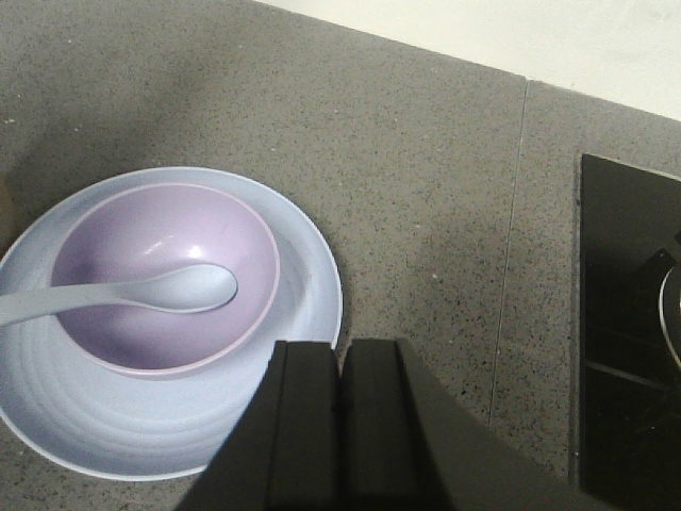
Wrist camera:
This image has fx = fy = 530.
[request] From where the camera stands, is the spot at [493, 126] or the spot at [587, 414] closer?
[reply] the spot at [587, 414]
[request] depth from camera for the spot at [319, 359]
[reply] 10.2 centimetres
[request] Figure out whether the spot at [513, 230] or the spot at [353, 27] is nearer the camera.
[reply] the spot at [513, 230]
